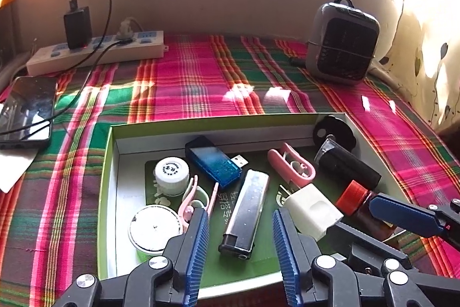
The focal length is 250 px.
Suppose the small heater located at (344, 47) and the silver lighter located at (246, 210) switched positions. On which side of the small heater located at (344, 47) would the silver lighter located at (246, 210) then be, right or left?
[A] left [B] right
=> [B]
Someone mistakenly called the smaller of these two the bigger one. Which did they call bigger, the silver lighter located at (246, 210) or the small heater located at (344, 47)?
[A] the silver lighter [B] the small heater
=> [A]
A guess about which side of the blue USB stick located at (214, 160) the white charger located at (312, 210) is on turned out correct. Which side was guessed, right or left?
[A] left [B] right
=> [B]
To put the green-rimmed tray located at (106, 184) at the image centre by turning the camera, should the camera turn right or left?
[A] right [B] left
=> [B]
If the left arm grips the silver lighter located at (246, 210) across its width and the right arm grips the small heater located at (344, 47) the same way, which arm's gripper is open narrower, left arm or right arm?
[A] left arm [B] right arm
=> [A]
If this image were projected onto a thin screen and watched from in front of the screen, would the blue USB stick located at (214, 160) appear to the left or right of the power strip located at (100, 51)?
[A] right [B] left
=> [A]
